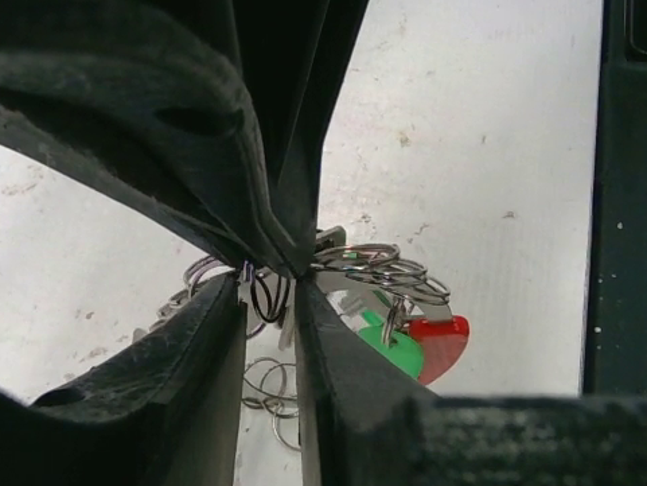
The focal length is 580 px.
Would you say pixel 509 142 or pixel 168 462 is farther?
pixel 509 142

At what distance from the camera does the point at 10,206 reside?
1.037 ft

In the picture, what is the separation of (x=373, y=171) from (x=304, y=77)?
228 mm

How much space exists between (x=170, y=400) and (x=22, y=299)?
25.1cm

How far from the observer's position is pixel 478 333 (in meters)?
0.27

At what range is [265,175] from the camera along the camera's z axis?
0.310 ft

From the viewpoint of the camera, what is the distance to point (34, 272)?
293 millimetres

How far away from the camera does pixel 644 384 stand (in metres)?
0.25

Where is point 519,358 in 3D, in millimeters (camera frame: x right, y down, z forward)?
(84, 50, 258)

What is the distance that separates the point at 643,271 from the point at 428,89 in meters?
0.15

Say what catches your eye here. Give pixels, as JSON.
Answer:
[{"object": "keyring", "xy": [386, 268]}, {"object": "green key", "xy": [402, 354]}]

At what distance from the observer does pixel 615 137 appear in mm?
317

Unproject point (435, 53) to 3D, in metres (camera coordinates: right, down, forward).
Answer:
(0.068, -0.117, 0.358)

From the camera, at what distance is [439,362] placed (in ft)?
0.58

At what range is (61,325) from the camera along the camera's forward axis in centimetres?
27.7

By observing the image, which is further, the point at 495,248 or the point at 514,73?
the point at 514,73

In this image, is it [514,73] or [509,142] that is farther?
[514,73]

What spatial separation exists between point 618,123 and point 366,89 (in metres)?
0.14
